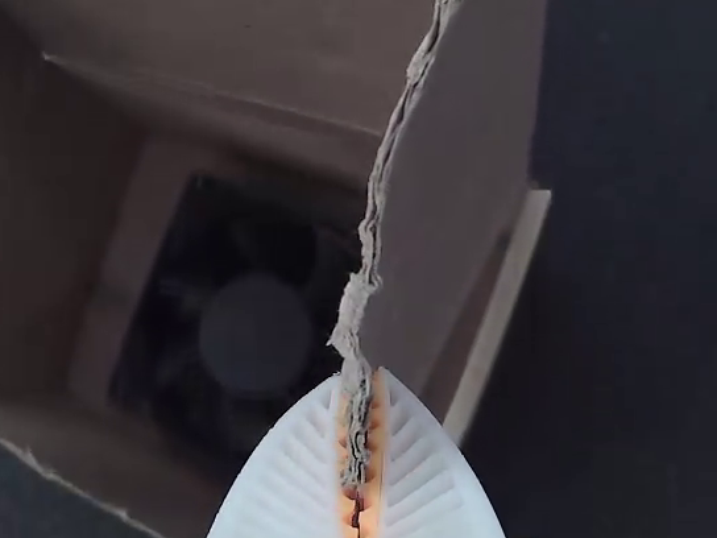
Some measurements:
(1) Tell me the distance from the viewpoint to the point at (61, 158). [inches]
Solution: 10.0 inches
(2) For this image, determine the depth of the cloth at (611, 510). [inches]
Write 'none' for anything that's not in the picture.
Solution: none
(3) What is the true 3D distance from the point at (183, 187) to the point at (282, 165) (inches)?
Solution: 2.0 inches
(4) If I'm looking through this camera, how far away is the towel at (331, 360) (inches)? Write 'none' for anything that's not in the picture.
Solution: none
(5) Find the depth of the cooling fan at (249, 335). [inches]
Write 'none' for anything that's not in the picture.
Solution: 10.4 inches
